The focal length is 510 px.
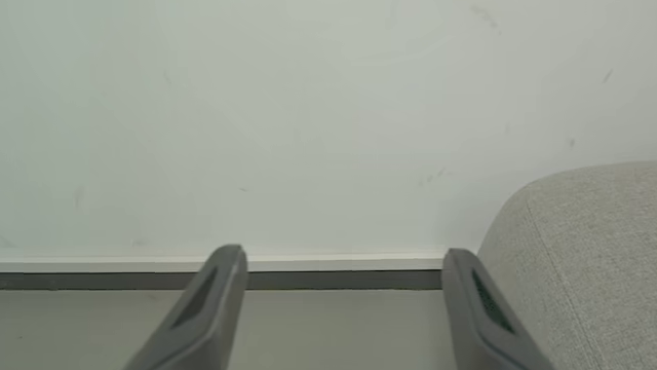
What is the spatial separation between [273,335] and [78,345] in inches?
12.20

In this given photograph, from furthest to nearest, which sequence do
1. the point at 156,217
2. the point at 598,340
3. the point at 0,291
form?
the point at 0,291
the point at 156,217
the point at 598,340

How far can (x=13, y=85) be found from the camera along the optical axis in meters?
0.750

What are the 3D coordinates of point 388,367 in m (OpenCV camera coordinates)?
(0.084, 0.260, 0.694)

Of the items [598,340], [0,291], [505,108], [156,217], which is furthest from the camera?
[0,291]

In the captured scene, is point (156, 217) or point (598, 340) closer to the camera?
point (598, 340)

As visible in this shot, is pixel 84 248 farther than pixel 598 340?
Yes

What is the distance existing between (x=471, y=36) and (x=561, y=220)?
326mm

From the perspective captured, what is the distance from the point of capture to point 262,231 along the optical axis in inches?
32.10

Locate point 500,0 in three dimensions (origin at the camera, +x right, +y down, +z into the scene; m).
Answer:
(0.207, -0.222, 0.616)

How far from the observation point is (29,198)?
0.839 m

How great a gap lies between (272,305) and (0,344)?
44.1cm

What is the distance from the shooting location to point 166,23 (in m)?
0.682

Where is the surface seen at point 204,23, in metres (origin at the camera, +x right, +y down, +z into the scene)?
(-0.160, -0.207, 0.675)

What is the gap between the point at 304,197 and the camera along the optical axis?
0.777 meters

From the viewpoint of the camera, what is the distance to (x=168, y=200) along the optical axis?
0.810 m

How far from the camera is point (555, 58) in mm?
637

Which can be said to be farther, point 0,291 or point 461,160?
point 0,291

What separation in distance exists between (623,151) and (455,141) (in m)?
0.231

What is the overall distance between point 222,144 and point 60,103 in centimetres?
24.1

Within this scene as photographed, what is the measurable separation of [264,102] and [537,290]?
0.470 metres

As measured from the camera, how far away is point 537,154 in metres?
0.699

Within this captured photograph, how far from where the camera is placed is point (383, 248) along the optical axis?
80.3 centimetres
